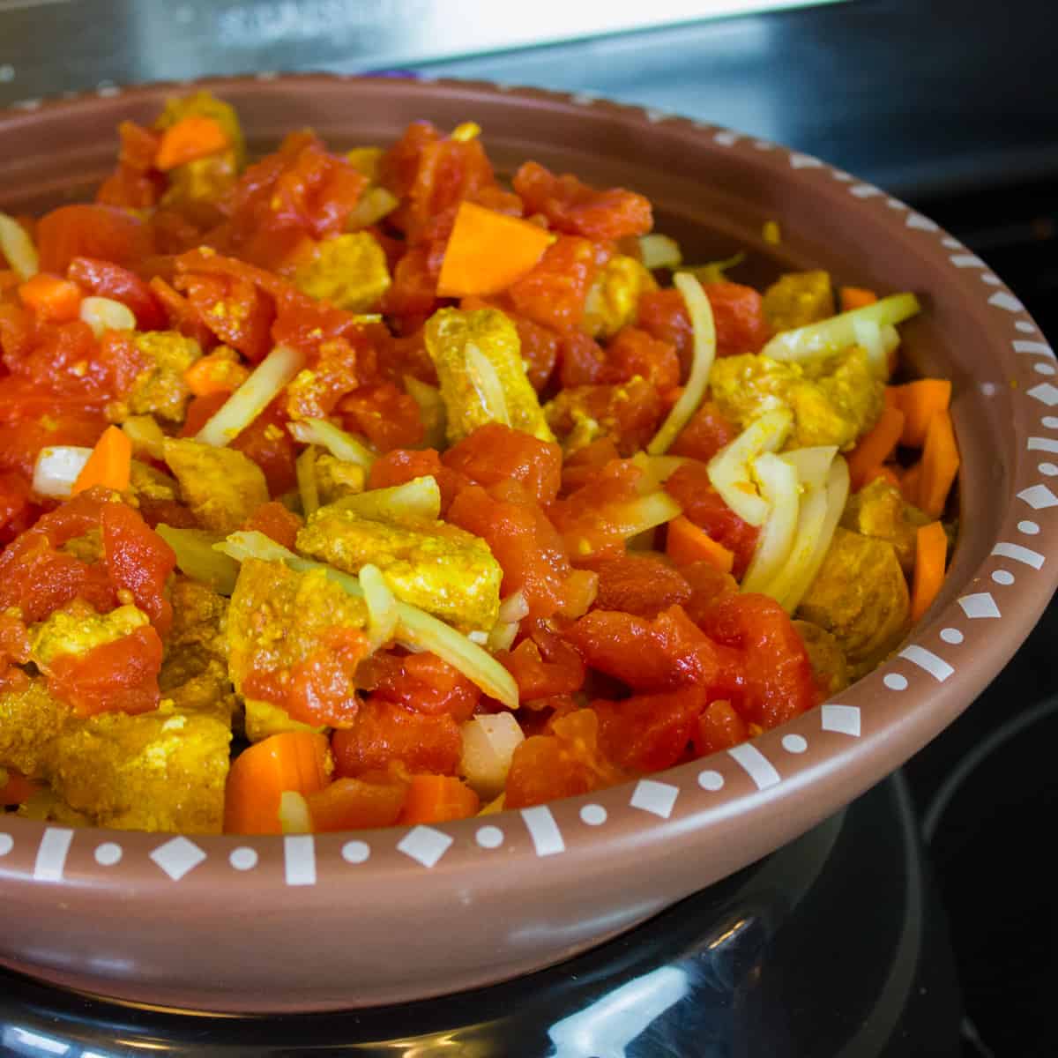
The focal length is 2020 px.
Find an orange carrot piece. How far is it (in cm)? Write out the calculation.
Position in the image: (488, 252)
Endpoints: (438, 277), (545, 228)
Size in pixels = sqrt((545 - 438)^2 + (277 - 228)^2) = 118 px
True size ≈ 2.8 cm
Distance = focal length * true size / size in pixels = 2020 * 2.8 / 118 = 47.9 cm
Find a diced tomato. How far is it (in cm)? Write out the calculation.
Position in the image: (582, 205)
Endpoints: (514, 184), (651, 226)
Size in pixels = sqrt((651 - 514)^2 + (226 - 184)^2) = 143 px
True size ≈ 3.6 cm
Distance = focal length * true size / size in pixels = 2020 * 3.6 / 143 = 50.9 cm
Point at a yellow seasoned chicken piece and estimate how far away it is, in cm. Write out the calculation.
Position in the image: (413, 561)
Endpoints: (308, 523), (498, 594)
Size in pixels = sqrt((498 - 308)^2 + (594 - 523)^2) = 203 px
True size ≈ 4.0 cm
Distance = focal length * true size / size in pixels = 2020 * 4.0 / 203 = 39.8 cm
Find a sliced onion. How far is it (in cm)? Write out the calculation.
Position in the image: (409, 619)
Endpoints: (234, 532), (517, 689)
Size in pixels = sqrt((517 - 234)^2 + (689 - 532)^2) = 324 px
True size ≈ 6.3 cm
Distance = focal length * true size / size in pixels = 2020 * 6.3 / 324 = 39.3 cm
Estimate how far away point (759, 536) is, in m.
0.441
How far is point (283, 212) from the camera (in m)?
0.497
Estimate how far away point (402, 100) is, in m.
0.563
